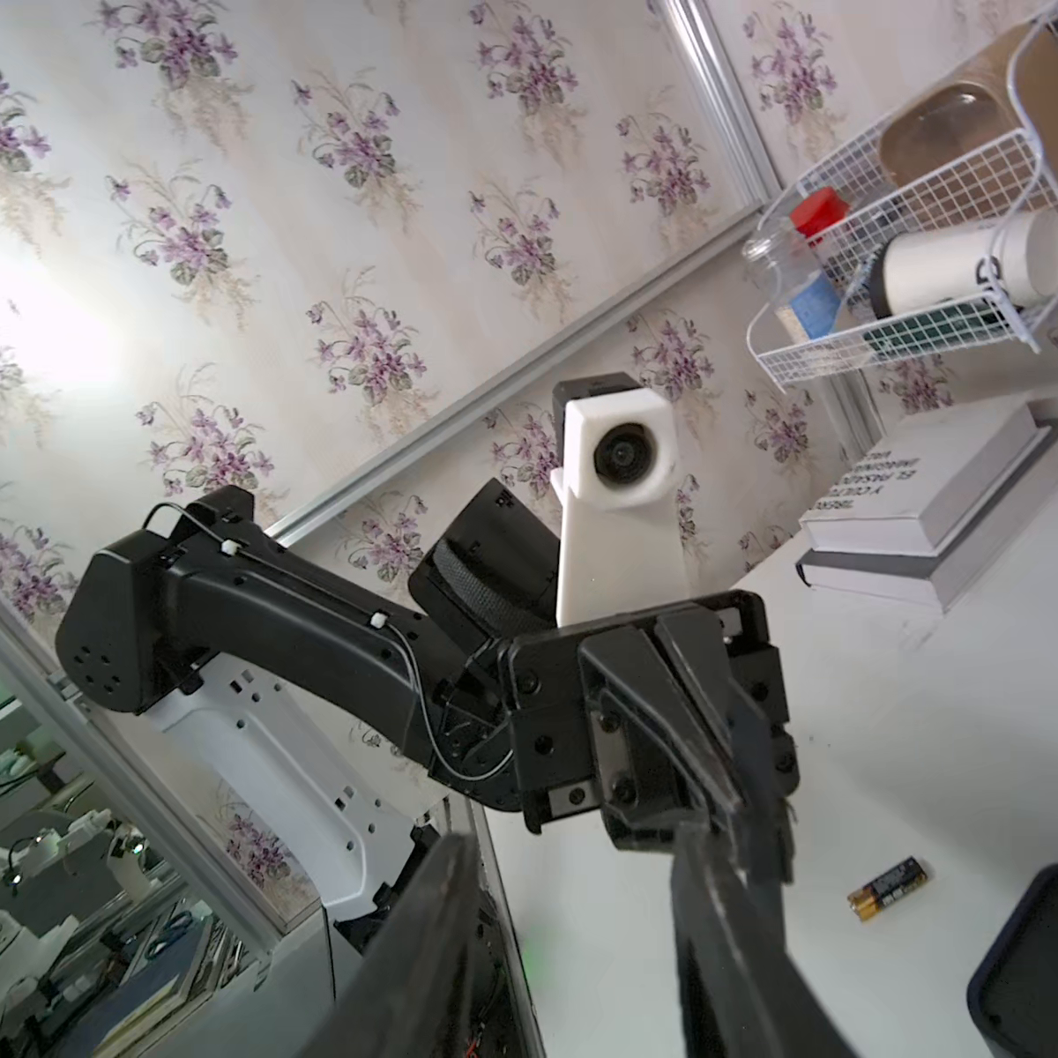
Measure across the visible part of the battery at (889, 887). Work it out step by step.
Real span ≈ 5.0 cm
Edges: (854, 910), (921, 867)
Span in pixels = √((921 − 854)² + (910 − 867)²) = 80 px
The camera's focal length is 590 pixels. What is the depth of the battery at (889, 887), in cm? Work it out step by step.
Depth = focal length × real span / span in pixels = 590 × 5.0 / 80 = 36.9 cm
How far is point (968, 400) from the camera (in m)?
0.736
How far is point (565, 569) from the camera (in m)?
0.202
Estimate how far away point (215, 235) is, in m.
0.626
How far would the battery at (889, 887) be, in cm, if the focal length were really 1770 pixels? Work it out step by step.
Depth = focal length × real span / span in pixels = 1770 × 5.0 / 80 = 110.6 cm
